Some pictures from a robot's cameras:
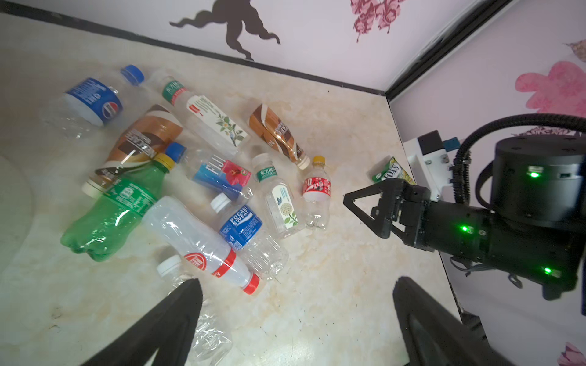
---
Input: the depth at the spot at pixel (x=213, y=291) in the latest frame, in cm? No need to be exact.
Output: 34 centimeters, roughly.
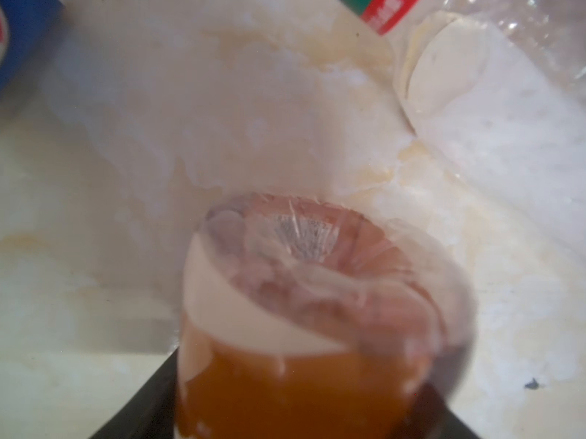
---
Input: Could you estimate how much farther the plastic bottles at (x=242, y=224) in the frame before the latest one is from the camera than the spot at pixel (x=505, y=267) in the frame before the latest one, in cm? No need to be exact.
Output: About 14 centimeters.
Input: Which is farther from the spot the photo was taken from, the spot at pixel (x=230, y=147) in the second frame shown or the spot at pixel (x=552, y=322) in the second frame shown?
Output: the spot at pixel (x=552, y=322) in the second frame shown
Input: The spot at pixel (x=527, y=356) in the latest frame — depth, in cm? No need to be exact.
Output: It's roughly 12 centimeters from the lens.
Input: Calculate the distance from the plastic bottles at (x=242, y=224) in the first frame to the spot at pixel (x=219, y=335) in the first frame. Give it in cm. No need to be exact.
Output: approx 17 centimeters
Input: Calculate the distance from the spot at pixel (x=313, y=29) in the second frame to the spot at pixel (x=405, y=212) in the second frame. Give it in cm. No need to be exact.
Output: 7 centimeters
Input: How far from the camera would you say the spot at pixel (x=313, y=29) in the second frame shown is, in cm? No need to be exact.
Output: 8 centimeters or so.
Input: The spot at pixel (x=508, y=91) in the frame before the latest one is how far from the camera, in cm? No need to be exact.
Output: About 52 centimeters from the camera.
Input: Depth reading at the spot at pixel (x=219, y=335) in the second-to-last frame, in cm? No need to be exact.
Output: I'd estimate 33 centimeters.
